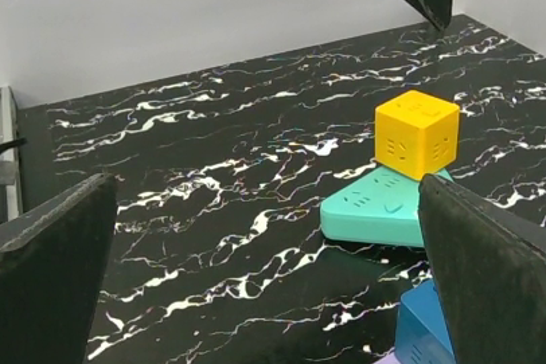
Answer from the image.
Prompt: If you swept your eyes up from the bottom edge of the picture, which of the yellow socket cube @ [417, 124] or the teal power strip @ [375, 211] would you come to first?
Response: the teal power strip

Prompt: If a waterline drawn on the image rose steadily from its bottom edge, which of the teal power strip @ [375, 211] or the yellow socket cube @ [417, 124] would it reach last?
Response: the yellow socket cube

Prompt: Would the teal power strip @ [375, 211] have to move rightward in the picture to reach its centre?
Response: no

